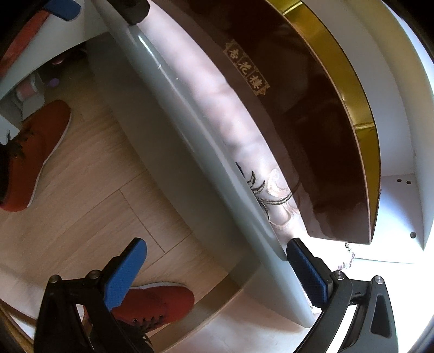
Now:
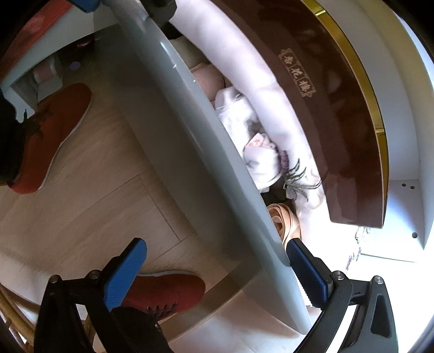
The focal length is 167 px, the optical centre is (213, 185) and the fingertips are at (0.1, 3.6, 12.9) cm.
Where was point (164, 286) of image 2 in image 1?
[151, 298]
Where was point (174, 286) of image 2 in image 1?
[161, 298]
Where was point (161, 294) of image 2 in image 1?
[148, 306]
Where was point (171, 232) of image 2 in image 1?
[155, 244]
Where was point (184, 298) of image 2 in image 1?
[172, 310]
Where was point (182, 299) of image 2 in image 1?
[170, 311]
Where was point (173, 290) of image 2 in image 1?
[160, 302]
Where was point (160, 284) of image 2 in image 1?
[147, 297]
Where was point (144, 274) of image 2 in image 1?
[132, 287]
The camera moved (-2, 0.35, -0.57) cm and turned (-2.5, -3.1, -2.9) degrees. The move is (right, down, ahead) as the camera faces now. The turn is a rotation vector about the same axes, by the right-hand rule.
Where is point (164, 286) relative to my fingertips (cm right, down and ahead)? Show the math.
Match in image 1: (151, 298)
Lens distortion: too large to triangulate
Estimated depth ≈ 26.6 cm
Right of the camera ≈ -9.2 cm
Down from the camera ≈ 19.0 cm
From the fingertips = (right, down, depth) - fingertips = (-9.2, 19.0, 26.6) - (0.1, 3.6, 12.9) = (-9.3, 15.4, 13.7) cm
Between the fingers? no
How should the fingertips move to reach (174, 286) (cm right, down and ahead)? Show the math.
Match in image 1: (161, 298)
Lens distortion: too large to triangulate
Estimated depth ≈ 27.5 cm
Right of the camera ≈ -7.6 cm
Down from the camera ≈ 19.5 cm
From the fingertips = (right, down, depth) - fingertips = (-7.6, 19.5, 27.5) - (0.1, 3.6, 12.9) = (-7.7, 15.9, 14.6) cm
Between the fingers? no
